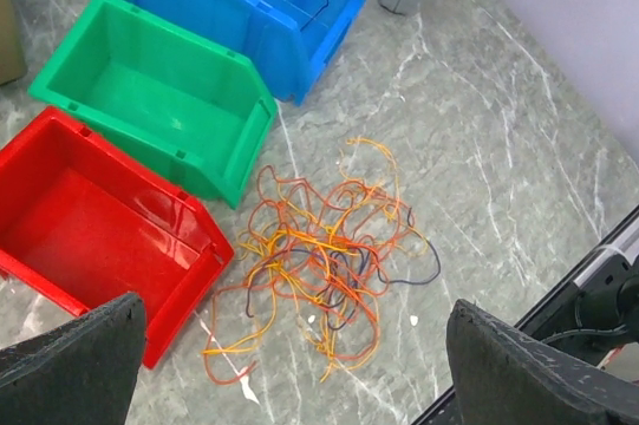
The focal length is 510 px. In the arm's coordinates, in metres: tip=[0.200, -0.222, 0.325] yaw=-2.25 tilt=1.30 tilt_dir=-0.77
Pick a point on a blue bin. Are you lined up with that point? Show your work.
Blue bin: pixel (254, 15)
Spot straight below the gripper: (191, 406)
Offset right in the image ≈ 0.009 m
Offset up in the image ≈ 0.318 m
Image right, in the arm's axes = (cos(yaw), sin(yaw)) = (cos(-2.25), sin(-2.25)) = (-0.628, -0.778)
Image up, in the arm's axes = (-sin(yaw), cos(yaw)) = (0.778, -0.628)
Move = offset right × image right + offset up × image up = 0.009 × (-0.628, -0.778) + 0.318 × (0.778, -0.628) = (0.242, -0.207) m
New position = tip + move = (0.200, -0.222) + (0.242, -0.207) = (0.442, -0.429) m
Length of the move = √(0.242² + (-0.207)²) = 0.318 m
Lined up (within 0.02 m)? 0.318 ≥ 0.02, so no
